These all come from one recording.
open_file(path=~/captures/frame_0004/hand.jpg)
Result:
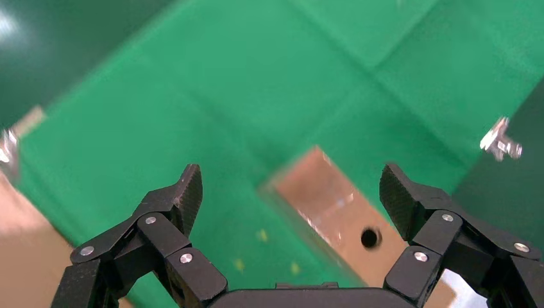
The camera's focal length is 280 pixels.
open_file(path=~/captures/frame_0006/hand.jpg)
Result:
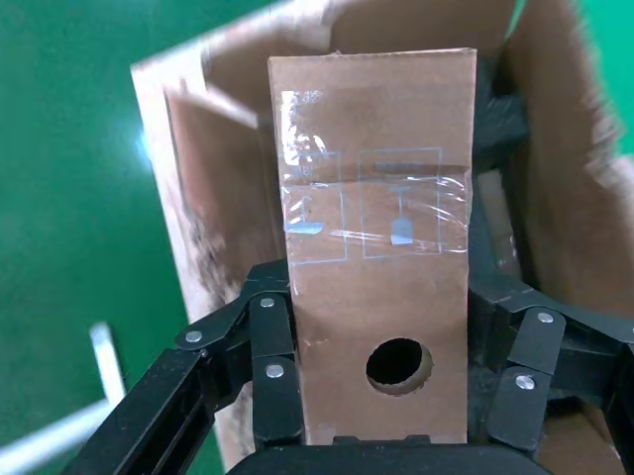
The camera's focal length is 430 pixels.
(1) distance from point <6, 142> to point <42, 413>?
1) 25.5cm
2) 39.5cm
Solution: 2) 39.5cm
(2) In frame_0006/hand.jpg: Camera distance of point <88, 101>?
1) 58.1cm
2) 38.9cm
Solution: 1) 58.1cm
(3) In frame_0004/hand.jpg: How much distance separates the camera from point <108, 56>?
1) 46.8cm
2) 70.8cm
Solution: 1) 46.8cm
